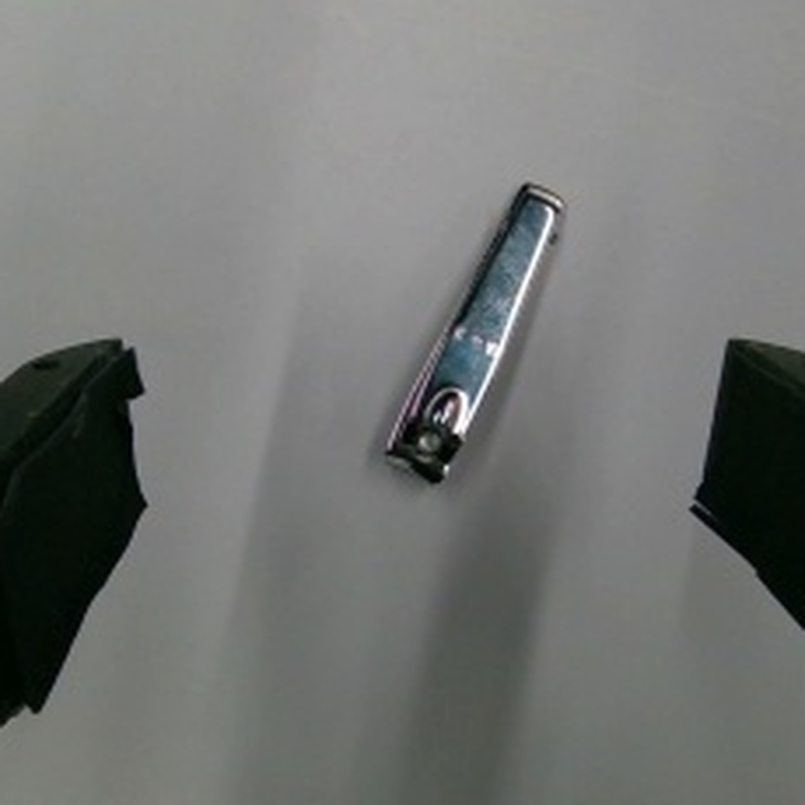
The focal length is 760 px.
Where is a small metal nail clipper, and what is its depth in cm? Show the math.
Location: (474, 330)
Edges: (411, 468), (549, 193)
Size in the image = √((549 − 411)² + (468 − 193)²) = 308 px
Physical size ≈ 5.7 cm
Depth = focal length × physical size / size in the image = 760 × 5.7 / 308 = 14.1 cm
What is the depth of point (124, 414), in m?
0.100
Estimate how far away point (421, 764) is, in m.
0.136
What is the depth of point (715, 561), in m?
0.142
